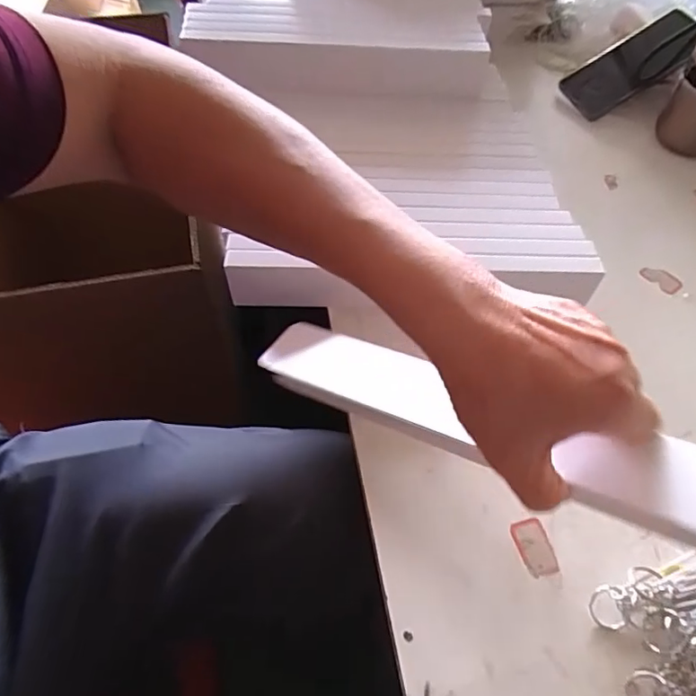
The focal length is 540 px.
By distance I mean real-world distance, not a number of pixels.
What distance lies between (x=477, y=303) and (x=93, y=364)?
512 millimetres

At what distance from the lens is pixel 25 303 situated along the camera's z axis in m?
0.579

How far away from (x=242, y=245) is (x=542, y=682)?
36.5 centimetres

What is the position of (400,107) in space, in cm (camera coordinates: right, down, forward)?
(5.6, -25.4, 55.6)

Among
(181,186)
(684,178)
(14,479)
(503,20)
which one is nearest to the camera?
(181,186)

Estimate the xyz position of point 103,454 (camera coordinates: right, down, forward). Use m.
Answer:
(-0.192, 0.083, 0.430)

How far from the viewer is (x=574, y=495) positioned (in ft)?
0.969

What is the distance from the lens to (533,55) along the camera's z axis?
712 millimetres

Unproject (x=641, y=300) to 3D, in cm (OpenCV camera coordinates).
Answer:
(26.7, -4.4, 47.9)

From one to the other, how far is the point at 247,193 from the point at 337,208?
0.049 metres

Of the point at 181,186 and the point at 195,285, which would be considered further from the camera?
the point at 195,285

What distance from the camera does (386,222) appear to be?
0.267 m

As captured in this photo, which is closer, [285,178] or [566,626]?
[285,178]

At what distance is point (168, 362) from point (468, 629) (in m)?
0.454

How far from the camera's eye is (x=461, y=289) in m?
0.257

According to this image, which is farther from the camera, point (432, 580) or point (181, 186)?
point (432, 580)

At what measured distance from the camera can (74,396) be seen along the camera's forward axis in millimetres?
626

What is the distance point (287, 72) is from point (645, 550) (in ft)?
1.720

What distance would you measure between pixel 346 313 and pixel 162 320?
0.849ft

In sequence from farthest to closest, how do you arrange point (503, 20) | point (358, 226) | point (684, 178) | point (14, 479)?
point (503, 20), point (684, 178), point (14, 479), point (358, 226)

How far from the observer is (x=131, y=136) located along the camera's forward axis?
0.913 ft

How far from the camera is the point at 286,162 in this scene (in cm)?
27.2

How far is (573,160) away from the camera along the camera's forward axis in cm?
58.2
